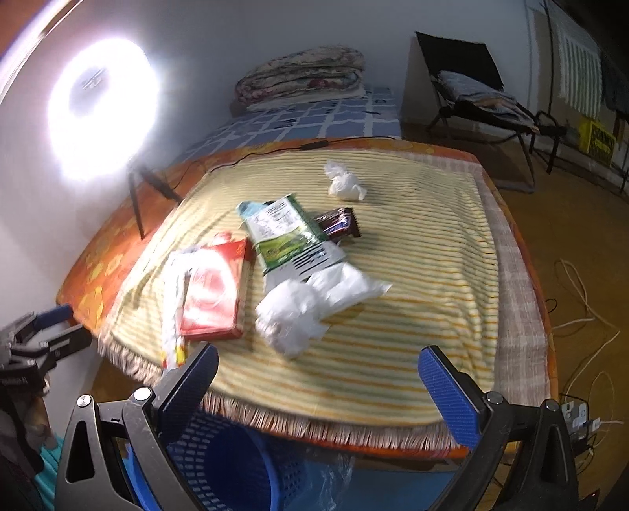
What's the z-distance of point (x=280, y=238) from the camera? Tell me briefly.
0.284 metres or so.

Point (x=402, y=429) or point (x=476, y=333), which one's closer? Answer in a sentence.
Point (x=402, y=429) is nearer the lens.

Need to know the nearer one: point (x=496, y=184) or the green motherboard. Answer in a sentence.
I can't find the green motherboard in this picture.

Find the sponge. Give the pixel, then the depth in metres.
I'd need a view that shows the sponge, and this one doesn't.

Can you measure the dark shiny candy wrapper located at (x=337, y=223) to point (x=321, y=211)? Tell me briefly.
Roughly 0.071 metres.

